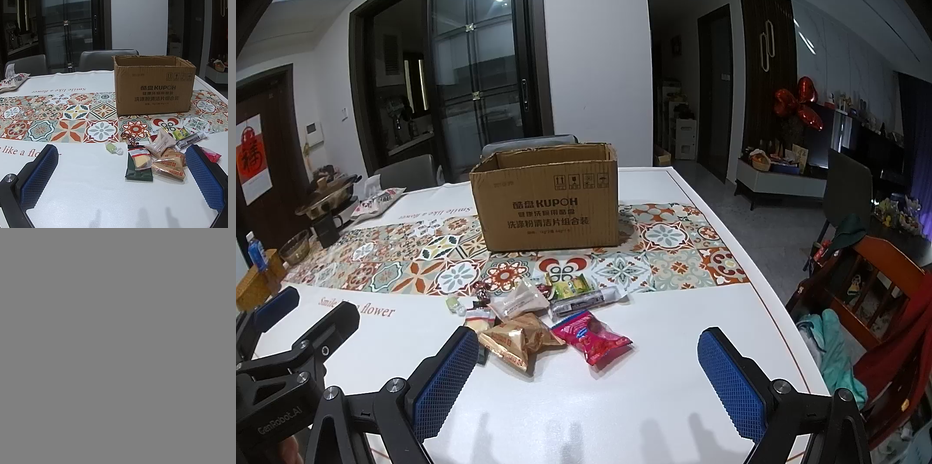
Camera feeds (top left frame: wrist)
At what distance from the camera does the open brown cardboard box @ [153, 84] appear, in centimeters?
40.8 cm.
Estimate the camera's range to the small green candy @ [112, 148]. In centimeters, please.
34.9 cm.
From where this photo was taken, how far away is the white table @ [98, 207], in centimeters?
23.4 cm.
